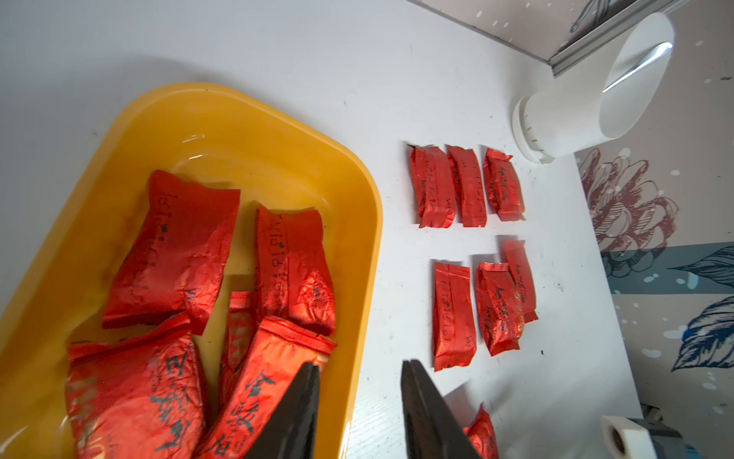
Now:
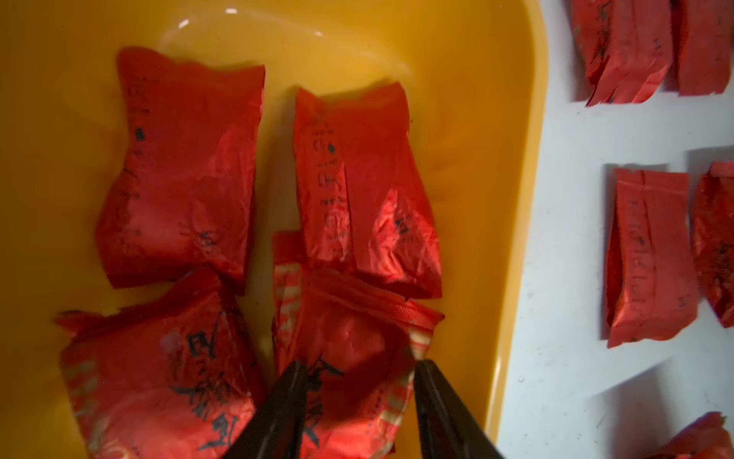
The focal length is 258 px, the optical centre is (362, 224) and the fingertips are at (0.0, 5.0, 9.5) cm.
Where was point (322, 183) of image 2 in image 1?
[275, 264]
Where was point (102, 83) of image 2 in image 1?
[136, 191]
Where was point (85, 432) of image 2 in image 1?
[75, 432]
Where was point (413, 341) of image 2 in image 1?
[319, 360]
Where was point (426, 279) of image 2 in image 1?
[327, 323]
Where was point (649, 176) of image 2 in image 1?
[451, 268]
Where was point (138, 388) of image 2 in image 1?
[125, 397]
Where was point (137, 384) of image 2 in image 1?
[125, 394]
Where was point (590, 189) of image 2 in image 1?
[423, 273]
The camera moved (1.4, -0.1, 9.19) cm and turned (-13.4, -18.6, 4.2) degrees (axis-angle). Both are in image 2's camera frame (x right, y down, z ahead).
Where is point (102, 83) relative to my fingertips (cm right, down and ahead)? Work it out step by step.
Same point in image 1: (136, 191)
Lens distortion: small
Corrected for the turn = (136, 191) rotated by (13.4, 18.6, -4.2) degrees = (245, 151)
Disparity in x = 245 - 102 = 143 px
Pixels from centre = 245 - 362 = -117 px
Depth = (focal length * move right - pixels from centre * move ahead) / disparity = (258 * 1.4 - (-117) * 9.19) / 143 = (361.2 - (-1075.23)) / 143 = 1436.43 / 143 = 10.0 cm
Right of the camera: about -10.1 cm
Down from the camera: about -5.1 cm
From the fingertips = (right, down, depth) - fingertips = (-10.1, -5.1, 10.0) - (0.0, 5.0, 9.5) = (-10.1, -10.1, 0.5) cm
Is that point where the fingertips would close? no
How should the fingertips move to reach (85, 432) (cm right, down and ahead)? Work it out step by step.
Same point in image 1: (75, 432)
Lens distortion: small
Corrected for the turn = (75, 432) rotated by (13.4, 18.6, -4.2) degrees = (246, 327)
Disparity in x = 246 - 85 = 161 px
Pixels from centre = 246 - 362 = -116 px
Depth = (focal length * move right - pixels from centre * move ahead) / disparity = (258 * 1.4 - (-116) * 9.19) / 161 = (361.2 - (-1066.04)) / 161 = 1427.24 / 161 = 8.9 cm
Right of the camera: about -9.6 cm
Down from the camera: about 6.7 cm
From the fingertips = (right, down, depth) - fingertips = (-9.6, 6.7, 8.9) - (0.0, 5.0, 9.5) = (-9.6, 1.7, -0.6) cm
Is that point where the fingertips would close? no
